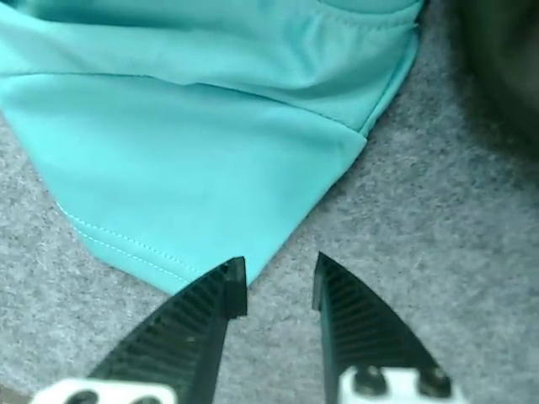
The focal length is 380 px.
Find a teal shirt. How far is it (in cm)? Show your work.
Pixel: (194, 126)
Opposite edges: (24, 146), (364, 146)
Size in the image = 364 - 24 = 340 px
Real size ~ 12.8 cm
Depth = focal length * real size / size in the image = 380 * 12.8 / 340 = 14.3 cm
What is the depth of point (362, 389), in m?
0.074
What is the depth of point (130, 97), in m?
0.137
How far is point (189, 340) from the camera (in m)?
0.092
